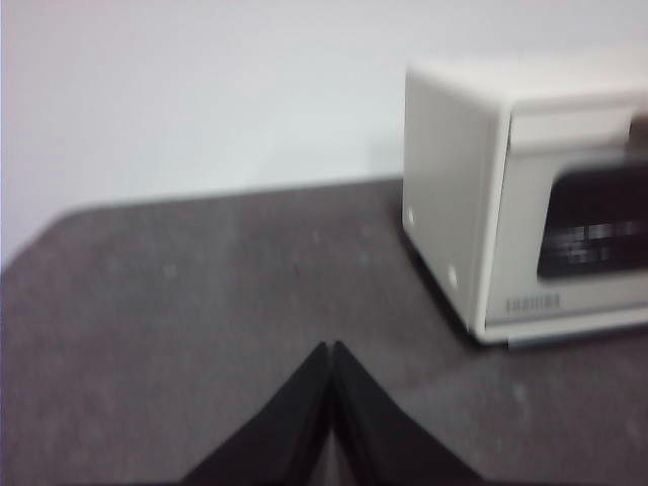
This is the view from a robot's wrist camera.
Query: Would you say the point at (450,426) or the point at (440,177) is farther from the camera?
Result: point at (440,177)
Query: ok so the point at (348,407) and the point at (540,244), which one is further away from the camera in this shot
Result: point at (540,244)
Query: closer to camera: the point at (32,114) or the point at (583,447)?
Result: point at (583,447)
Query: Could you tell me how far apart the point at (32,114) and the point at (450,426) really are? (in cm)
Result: 66.5
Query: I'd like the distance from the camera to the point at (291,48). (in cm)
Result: 64.4
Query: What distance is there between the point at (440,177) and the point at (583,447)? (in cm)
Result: 21.0
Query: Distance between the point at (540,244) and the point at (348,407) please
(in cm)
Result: 26.2
